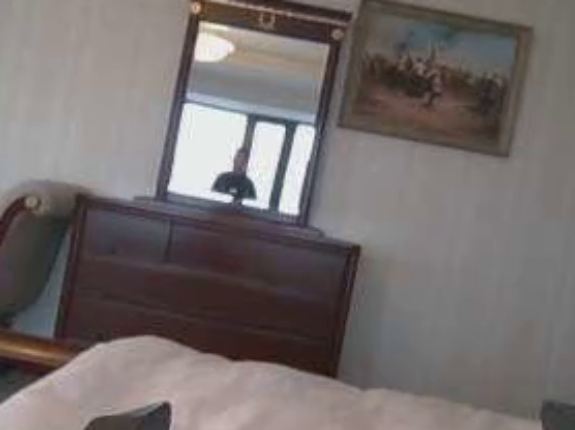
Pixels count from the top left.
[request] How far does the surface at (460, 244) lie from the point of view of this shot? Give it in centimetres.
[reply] 366.7 cm.
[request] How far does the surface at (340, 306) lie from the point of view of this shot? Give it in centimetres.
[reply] 319.5 cm.
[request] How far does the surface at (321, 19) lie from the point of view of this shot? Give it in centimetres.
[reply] 361.2 cm.
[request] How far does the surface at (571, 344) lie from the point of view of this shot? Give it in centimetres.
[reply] 365.4 cm.
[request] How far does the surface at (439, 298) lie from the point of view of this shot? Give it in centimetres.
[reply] 366.7 cm.
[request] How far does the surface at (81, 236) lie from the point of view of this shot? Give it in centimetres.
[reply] 323.4 cm.
